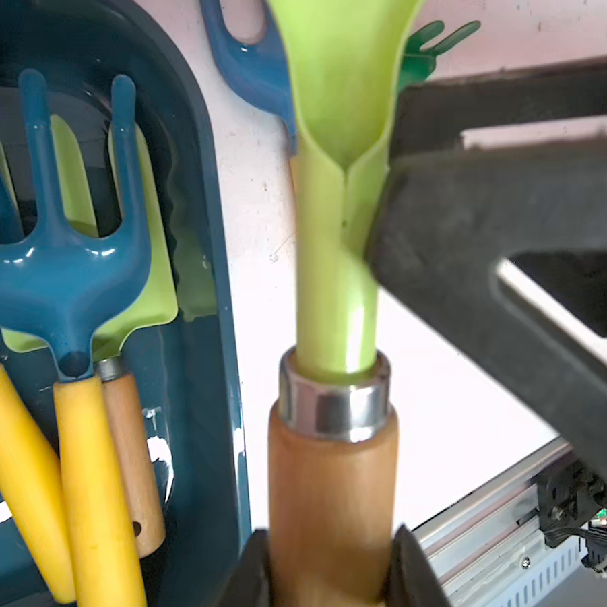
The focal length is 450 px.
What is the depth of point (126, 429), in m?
0.200
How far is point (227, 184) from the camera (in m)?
0.235
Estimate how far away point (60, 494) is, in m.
0.190
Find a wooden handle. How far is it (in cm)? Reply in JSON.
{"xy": [331, 479], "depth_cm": 7.1}
